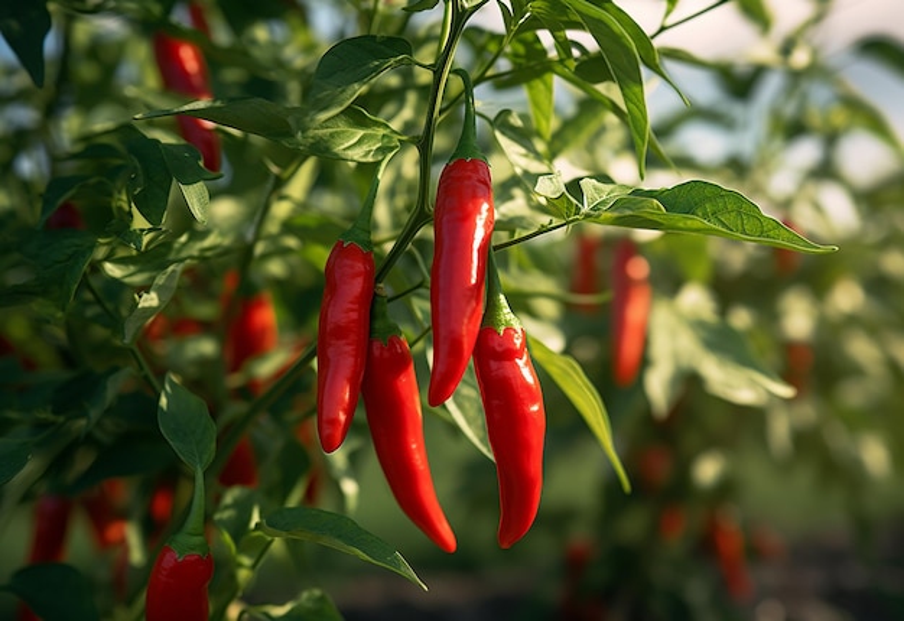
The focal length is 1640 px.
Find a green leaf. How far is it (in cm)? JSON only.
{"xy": [690, 213], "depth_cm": 58.6}
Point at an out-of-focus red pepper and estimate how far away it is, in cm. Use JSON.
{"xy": [628, 311], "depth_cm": 102.1}
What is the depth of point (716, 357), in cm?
94.5
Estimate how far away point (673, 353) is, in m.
1.008
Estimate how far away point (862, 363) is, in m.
1.338
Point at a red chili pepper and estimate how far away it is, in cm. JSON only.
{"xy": [459, 259], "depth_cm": 59.1}
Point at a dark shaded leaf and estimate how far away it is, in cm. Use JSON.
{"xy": [337, 537], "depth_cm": 60.8}
